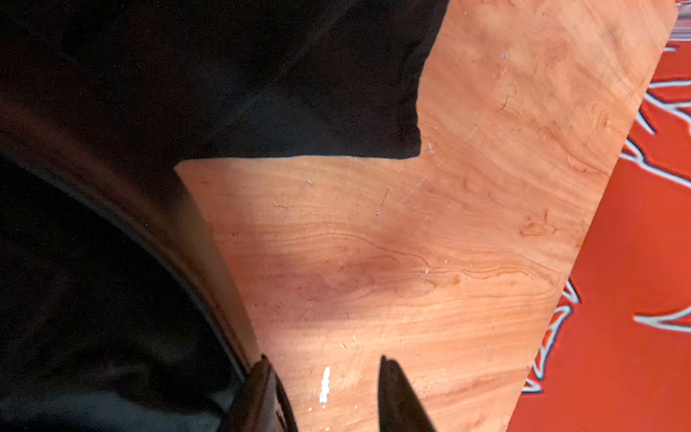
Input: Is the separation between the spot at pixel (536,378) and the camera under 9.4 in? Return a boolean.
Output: False
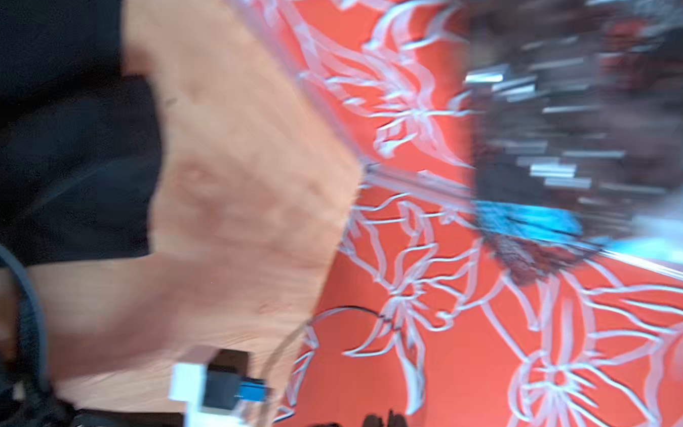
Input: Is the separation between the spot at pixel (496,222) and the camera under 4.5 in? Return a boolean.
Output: False
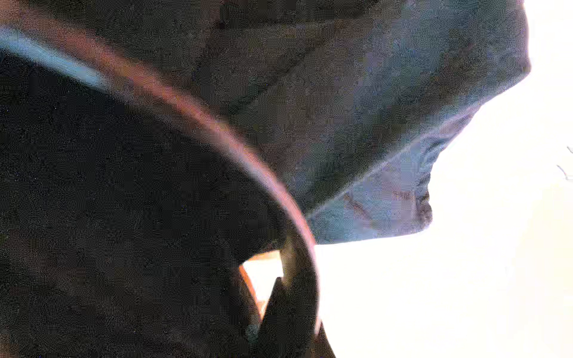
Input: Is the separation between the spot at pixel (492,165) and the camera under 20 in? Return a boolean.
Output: True
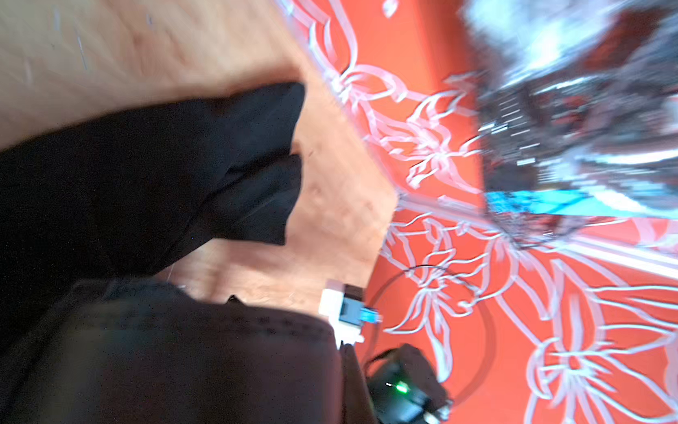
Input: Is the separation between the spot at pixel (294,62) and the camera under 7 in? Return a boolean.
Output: False
